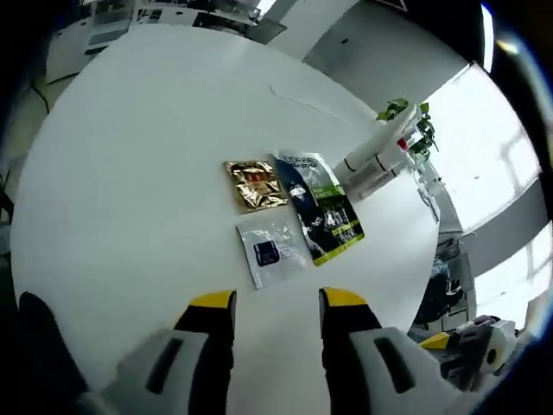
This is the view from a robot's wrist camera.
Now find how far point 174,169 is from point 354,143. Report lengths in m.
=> About 0.464 m apart.
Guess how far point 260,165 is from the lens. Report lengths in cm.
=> Close to 21.9 cm.
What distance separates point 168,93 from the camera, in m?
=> Roughly 0.196 m from the viewpoint.
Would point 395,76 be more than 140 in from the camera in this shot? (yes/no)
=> no
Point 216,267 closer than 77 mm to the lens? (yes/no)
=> no
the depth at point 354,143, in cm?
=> About 46.3 cm.
